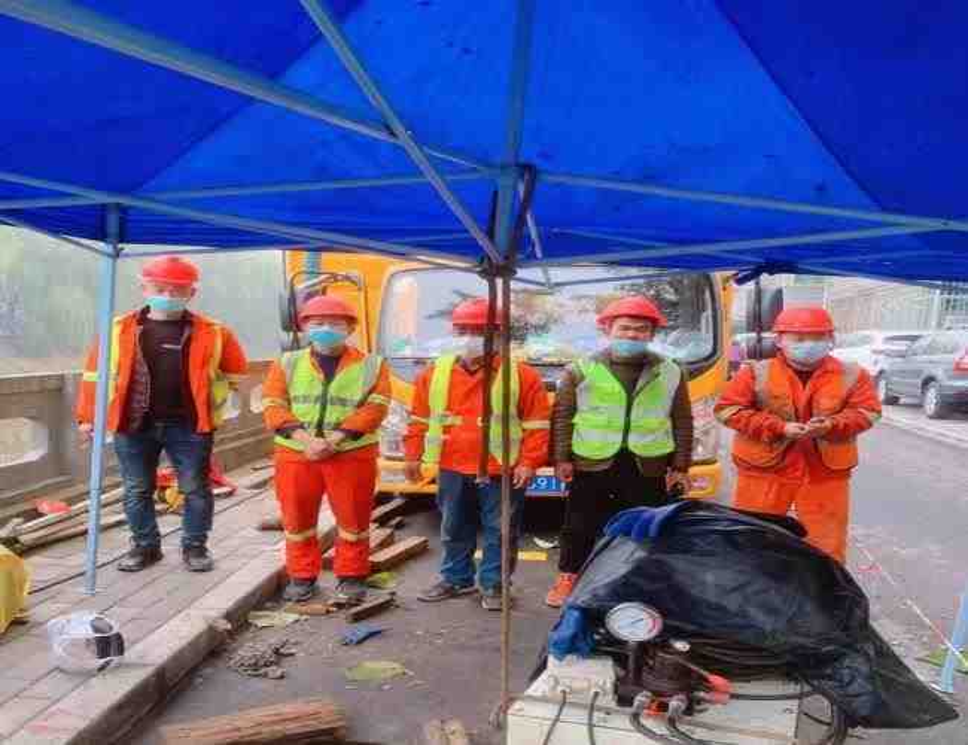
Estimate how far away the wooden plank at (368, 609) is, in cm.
489.1
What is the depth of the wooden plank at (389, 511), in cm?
718.0
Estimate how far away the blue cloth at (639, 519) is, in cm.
275.0
